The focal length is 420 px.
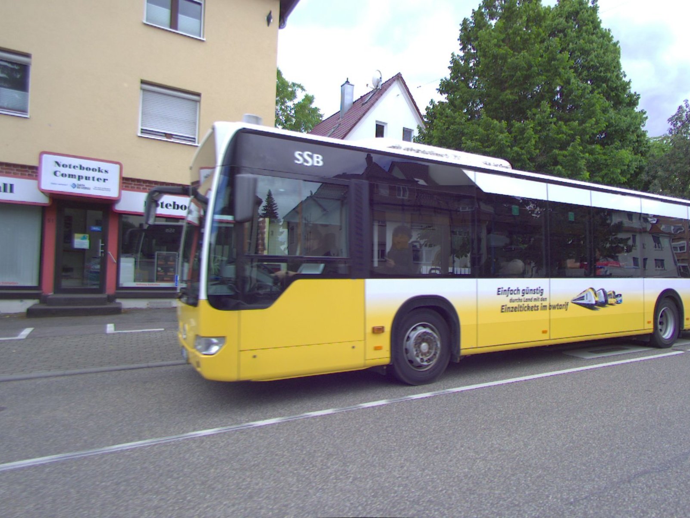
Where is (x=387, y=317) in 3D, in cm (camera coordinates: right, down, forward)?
(52, 67, 505)

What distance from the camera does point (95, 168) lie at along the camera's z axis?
10.1m

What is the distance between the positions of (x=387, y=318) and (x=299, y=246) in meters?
1.37

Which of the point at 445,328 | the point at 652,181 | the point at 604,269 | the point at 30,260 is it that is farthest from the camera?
the point at 652,181

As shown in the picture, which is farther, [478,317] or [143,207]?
[143,207]

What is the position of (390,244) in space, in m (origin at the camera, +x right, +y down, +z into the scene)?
(0.56, -0.17, 5.19)

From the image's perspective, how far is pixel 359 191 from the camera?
16.2 ft

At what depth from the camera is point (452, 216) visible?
8430mm

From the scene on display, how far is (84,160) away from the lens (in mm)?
9886

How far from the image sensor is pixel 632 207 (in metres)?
7.49

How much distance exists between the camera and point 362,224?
5096mm

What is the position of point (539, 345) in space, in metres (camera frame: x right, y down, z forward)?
(2.95, 1.25, 6.26)

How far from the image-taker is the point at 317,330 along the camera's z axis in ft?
15.2

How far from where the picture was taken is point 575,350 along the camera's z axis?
755 centimetres

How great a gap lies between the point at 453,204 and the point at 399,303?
3.45 meters

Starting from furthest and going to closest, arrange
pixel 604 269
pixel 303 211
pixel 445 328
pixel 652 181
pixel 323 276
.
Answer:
pixel 652 181, pixel 604 269, pixel 445 328, pixel 323 276, pixel 303 211

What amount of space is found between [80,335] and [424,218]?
22.5 feet

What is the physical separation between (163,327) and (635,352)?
361 inches

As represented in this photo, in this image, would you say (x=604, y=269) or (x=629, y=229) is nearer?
(x=604, y=269)

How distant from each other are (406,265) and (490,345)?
173 centimetres

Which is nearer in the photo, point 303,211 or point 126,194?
point 303,211

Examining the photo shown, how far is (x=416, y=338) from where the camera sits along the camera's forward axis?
204 inches

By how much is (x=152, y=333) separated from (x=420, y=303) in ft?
19.1
